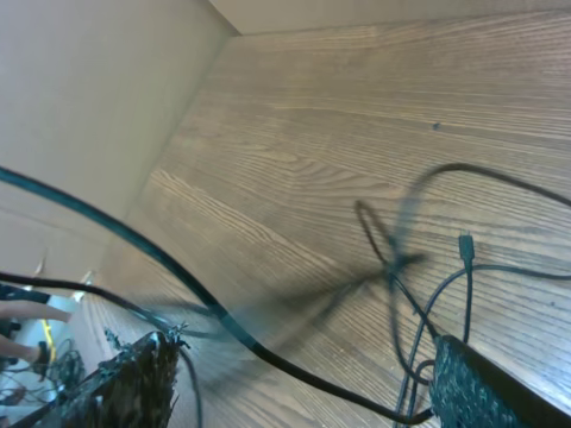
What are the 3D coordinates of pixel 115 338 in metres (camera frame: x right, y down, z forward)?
(-0.329, 0.242, 0.773)

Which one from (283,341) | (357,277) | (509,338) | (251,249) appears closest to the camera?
(509,338)

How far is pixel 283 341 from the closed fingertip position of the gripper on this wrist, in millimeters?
423

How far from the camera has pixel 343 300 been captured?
1.517 ft

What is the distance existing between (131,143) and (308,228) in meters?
0.589

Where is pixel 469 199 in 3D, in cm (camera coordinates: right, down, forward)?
(19.9, -1.6, 40.5)

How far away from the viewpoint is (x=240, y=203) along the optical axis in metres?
0.674

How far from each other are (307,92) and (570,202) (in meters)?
0.452

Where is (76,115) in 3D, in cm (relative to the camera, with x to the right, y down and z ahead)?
(-44.9, -21.2, 85.6)

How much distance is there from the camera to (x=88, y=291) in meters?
0.933

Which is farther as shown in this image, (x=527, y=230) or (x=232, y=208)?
(x=232, y=208)

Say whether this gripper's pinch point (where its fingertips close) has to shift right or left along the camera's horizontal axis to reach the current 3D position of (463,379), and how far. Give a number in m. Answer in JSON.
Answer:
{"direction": "right", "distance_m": 0.030}

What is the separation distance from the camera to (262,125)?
728mm

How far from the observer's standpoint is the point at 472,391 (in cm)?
7.2

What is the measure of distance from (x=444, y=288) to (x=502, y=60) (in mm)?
283

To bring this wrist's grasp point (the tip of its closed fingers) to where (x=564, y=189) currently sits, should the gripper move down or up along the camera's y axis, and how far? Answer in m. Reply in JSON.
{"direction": "up", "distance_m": 0.057}

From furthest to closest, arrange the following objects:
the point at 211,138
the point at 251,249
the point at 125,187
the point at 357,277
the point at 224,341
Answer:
the point at 125,187 > the point at 211,138 > the point at 251,249 > the point at 224,341 > the point at 357,277

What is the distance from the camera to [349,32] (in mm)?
664

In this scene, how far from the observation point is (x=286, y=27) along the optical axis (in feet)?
2.642

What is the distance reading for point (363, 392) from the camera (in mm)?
401

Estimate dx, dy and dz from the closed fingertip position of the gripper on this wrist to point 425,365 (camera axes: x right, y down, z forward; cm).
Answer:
(13.1, 11.4, 27.6)

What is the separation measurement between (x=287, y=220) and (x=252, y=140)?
218 mm

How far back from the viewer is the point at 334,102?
0.614 metres

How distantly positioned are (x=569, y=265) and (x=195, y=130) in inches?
30.56

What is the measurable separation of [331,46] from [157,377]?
0.693 metres

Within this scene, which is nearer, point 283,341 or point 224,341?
point 283,341

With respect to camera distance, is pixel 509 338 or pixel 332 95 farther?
pixel 332 95
